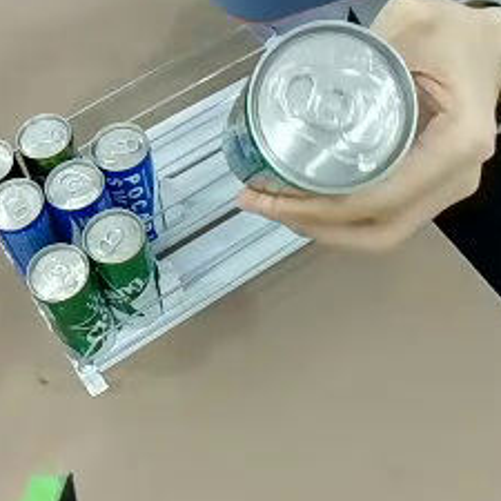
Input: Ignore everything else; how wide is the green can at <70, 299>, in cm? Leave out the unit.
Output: 4.7
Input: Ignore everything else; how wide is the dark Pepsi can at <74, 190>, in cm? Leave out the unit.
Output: 5.1
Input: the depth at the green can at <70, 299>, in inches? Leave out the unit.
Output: 24.4
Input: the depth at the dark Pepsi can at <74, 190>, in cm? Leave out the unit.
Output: 65.7
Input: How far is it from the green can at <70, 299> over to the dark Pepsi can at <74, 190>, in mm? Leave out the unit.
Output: 99
